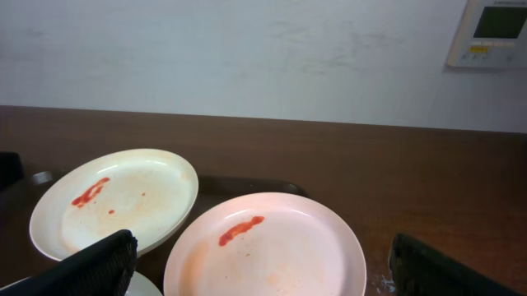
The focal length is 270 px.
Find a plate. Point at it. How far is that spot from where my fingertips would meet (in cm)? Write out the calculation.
Where the fingertips would meet: pixel (260, 244), depth ≈ 9.5 cm
Plate: pixel (269, 245), depth ≈ 29.7 cm
Ahead = object depth − fingertip depth = 29.7 − 9.5 = 20.2 cm
Right of the fingertips ≈ 1.0 cm
Down from the fingertips ≈ 7.5 cm
Straight-line distance = √(ahead² + right² + down²) = √(20.2² + 1.0² + 7.5²) = 21.6 cm
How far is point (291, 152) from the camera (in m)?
0.50
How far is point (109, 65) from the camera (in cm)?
60.8
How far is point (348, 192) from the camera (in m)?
0.40
